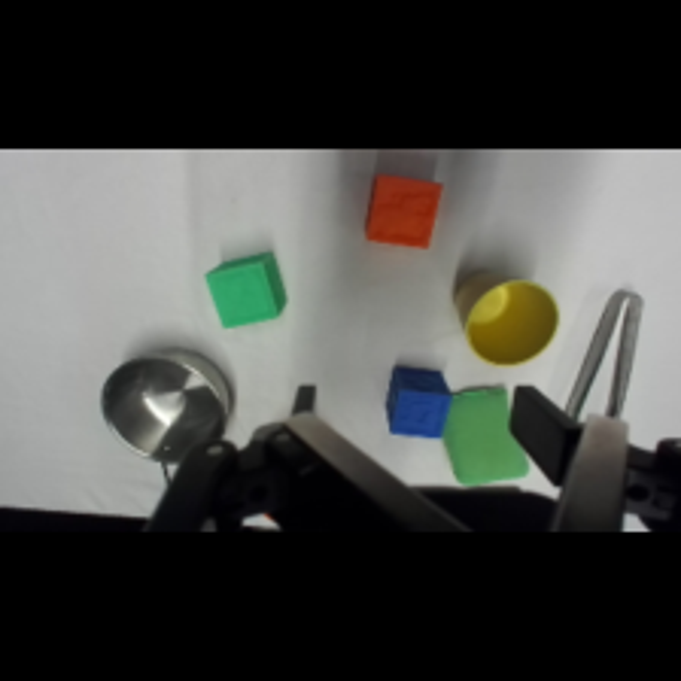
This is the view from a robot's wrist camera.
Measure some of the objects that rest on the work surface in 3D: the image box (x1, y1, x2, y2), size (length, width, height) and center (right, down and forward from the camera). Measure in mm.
green cube: [207, 252, 286, 328]; [62, 59, 50]; [-89, -54, 370] mm
yellow cup: [456, 274, 559, 365]; [78, 77, 75]; [157, -30, 361] mm
blue cube: [386, 368, 453, 438]; [64, 63, 50]; [84, 67, 413] mm
metal bowl: [100, 350, 231, 465]; [135, 124, 48]; [-190, 70, 421] mm

